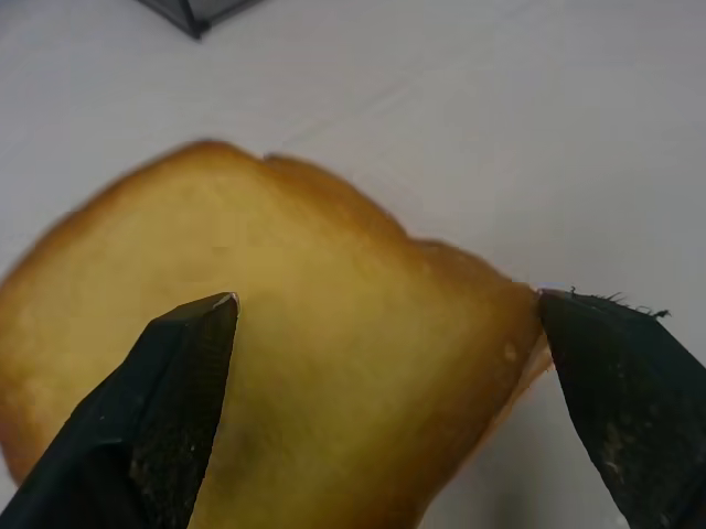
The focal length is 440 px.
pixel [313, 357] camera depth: 10.1 cm
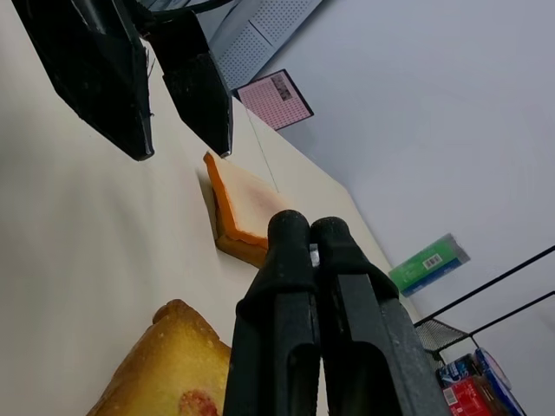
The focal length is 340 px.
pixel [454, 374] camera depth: 44.6 cm
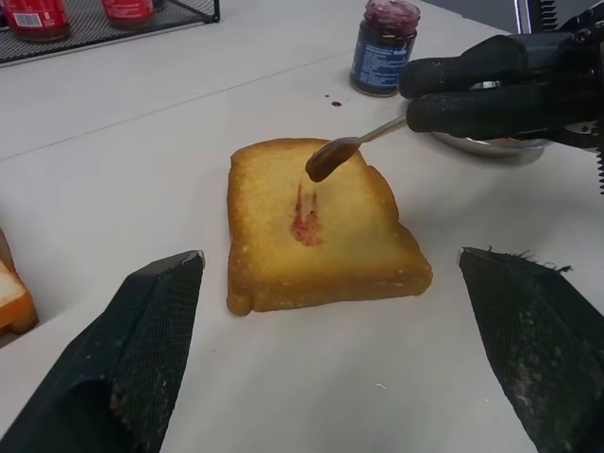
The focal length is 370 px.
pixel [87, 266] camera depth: 20.4 cm
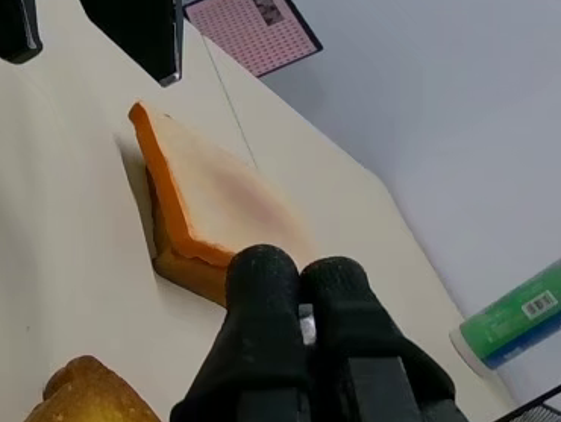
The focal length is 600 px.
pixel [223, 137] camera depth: 47.3 cm
